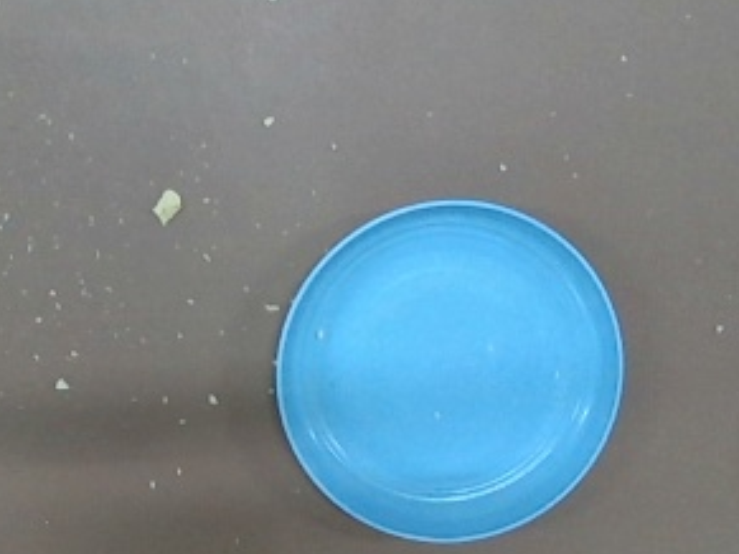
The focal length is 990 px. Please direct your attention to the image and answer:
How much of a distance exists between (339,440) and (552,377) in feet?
0.43

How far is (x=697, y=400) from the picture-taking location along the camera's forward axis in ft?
2.00

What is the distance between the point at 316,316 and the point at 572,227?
0.16 metres

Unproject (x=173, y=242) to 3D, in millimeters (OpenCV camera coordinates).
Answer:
(-114, -20, 563)

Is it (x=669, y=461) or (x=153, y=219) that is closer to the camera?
(x=153, y=219)

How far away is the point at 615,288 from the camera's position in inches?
23.53

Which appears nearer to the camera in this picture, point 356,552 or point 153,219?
point 153,219

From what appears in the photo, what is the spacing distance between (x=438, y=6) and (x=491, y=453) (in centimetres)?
26.2

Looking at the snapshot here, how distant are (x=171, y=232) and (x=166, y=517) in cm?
17.1

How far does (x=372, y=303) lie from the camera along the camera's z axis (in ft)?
1.88

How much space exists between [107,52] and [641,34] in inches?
11.98

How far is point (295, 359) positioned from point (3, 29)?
0.25 metres

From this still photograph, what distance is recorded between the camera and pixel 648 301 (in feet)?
1.97

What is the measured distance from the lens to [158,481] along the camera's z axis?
577 millimetres

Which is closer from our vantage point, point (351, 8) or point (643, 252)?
point (351, 8)

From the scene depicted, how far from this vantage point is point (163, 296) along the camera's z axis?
0.56 metres

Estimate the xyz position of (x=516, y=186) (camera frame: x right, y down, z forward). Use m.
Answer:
(0.084, -0.052, 0.583)

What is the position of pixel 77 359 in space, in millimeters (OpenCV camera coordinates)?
(-171, 48, 563)

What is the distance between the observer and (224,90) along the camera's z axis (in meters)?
0.56

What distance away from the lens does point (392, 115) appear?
0.57m

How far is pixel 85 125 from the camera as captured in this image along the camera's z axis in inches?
21.64
